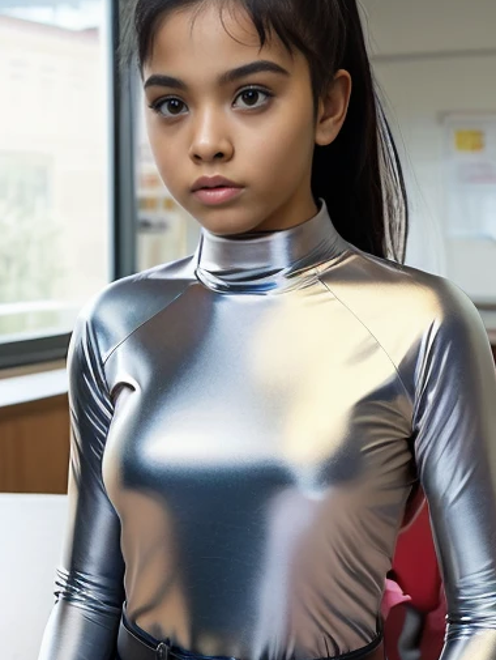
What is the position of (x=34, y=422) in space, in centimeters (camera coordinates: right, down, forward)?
(-70, 30, 402)

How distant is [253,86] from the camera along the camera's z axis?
0.98 metres

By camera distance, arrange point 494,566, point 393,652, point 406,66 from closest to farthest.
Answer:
1. point 494,566
2. point 393,652
3. point 406,66

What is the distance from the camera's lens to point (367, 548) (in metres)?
0.98

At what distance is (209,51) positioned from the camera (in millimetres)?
976

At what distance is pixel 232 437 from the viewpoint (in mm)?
974

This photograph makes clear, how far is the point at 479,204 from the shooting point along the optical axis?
6.43 metres

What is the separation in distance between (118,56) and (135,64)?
0.05 meters

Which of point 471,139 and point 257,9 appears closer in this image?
point 257,9

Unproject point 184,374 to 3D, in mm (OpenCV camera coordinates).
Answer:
(-53, 37, 1024)

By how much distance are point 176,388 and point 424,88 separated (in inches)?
219

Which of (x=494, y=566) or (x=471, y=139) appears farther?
(x=471, y=139)

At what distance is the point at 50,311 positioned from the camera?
5.11 metres

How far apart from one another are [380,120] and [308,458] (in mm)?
387

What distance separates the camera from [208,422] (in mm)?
987

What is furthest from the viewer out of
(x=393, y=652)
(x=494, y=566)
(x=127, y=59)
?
(x=393, y=652)

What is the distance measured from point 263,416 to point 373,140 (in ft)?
1.06

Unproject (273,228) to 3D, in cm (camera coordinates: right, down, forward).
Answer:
(2, -9, 106)

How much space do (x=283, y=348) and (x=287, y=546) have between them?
163mm

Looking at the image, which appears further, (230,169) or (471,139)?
(471,139)

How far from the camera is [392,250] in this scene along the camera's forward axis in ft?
3.92

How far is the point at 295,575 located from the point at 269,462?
0.09m

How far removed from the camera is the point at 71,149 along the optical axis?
17.3 ft
